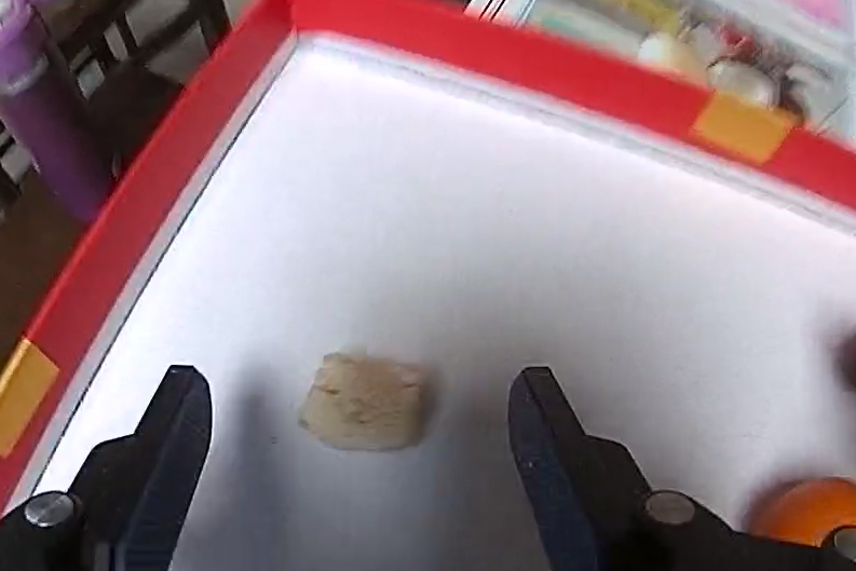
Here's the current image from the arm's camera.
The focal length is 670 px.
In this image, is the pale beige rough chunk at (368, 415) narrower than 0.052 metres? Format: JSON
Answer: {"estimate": true}
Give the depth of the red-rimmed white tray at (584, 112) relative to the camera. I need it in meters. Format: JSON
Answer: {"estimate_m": 0.177}
